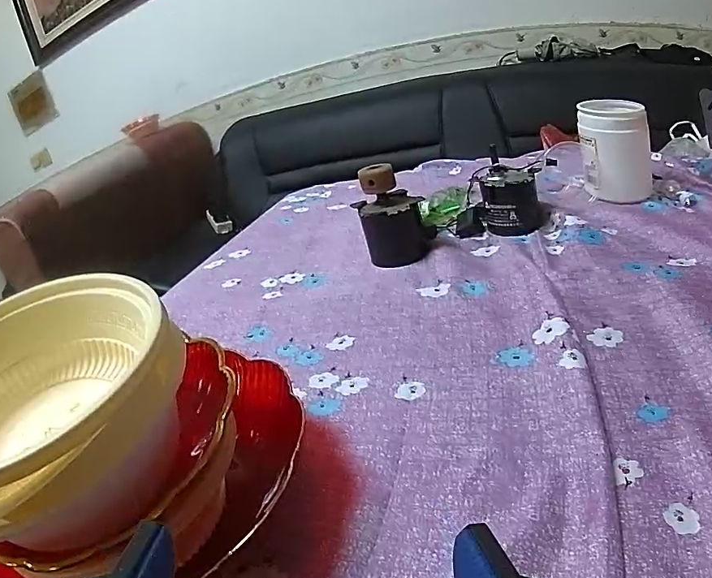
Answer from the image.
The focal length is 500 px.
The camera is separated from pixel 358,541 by 8.0 inches.
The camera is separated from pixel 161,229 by 63.5 inches.
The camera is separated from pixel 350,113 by 62.1 inches.
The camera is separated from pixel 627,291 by 13.3 inches.
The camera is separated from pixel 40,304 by 9.1 inches.
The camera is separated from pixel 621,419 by 9.2 inches.
